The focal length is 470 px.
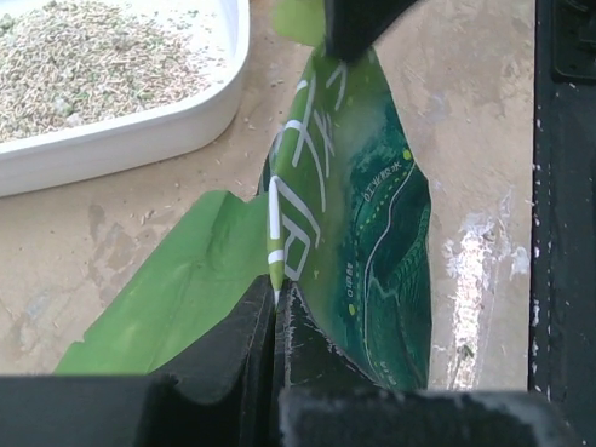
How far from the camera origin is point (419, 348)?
253mm

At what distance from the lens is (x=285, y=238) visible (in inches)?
5.56

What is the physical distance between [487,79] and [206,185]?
0.26 metres

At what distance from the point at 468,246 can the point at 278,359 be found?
282 mm

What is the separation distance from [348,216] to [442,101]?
0.798ft

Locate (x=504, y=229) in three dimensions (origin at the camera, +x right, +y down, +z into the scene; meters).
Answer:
(0.151, 0.004, 0.342)

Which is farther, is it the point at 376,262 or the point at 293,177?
the point at 376,262

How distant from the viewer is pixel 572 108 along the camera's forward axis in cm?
37.7

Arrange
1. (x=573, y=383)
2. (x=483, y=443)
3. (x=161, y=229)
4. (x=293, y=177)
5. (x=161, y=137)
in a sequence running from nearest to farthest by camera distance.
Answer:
(x=483, y=443) < (x=293, y=177) < (x=573, y=383) < (x=161, y=137) < (x=161, y=229)

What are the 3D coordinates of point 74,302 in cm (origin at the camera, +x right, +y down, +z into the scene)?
(-16.3, 5.7, 34.6)

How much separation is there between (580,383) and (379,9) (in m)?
0.26

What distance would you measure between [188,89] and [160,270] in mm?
275

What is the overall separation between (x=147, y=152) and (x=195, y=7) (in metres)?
0.19

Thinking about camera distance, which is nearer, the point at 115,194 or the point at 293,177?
the point at 293,177

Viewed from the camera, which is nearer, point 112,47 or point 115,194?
point 115,194

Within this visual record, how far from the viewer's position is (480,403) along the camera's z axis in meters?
0.03

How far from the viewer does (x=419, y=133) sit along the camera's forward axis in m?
0.38

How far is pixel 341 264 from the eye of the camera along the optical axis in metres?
0.19

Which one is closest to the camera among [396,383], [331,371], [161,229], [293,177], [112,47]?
[331,371]

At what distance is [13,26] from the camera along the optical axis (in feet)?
1.52

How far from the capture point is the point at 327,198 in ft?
0.59

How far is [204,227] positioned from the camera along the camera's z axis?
19.3cm

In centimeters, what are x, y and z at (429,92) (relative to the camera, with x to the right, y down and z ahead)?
(11.3, -11.2, 40.1)
